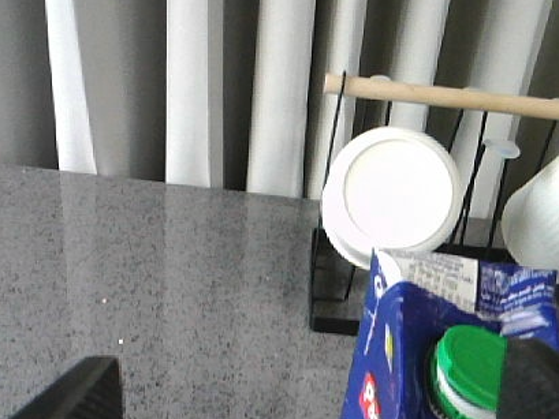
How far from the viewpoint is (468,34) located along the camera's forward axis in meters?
0.60

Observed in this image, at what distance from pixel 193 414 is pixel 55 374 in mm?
96

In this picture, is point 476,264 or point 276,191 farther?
point 276,191

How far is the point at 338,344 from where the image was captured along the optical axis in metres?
0.49

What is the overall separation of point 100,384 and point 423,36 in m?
0.53

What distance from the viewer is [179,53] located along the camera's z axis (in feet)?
2.03

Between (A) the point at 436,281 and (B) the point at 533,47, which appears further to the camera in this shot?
(B) the point at 533,47

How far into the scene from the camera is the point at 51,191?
2.151 ft

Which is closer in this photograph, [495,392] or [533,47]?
[495,392]

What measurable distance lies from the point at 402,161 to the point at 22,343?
0.28 meters

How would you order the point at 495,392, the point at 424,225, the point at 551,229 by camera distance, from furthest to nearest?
the point at 551,229
the point at 424,225
the point at 495,392

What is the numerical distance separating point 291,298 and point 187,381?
119mm

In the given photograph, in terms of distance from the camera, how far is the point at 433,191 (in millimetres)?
410

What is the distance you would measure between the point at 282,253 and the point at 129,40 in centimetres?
24.6

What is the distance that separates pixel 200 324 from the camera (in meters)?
0.50

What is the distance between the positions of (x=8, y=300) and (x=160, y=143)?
251mm

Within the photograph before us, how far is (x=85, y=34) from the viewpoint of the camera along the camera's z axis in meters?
0.62

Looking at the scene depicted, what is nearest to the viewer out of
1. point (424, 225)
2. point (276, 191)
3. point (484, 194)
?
point (424, 225)

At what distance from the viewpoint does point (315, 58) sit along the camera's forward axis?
0.62 m

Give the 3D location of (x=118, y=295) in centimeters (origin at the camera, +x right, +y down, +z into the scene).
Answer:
(-12.2, 6.6, 52.4)

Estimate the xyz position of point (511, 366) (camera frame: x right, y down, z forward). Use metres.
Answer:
(0.037, 0.025, 0.105)

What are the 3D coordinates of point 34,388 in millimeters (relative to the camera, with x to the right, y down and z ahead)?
(-153, 113, 436)

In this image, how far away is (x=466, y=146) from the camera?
61.3 centimetres
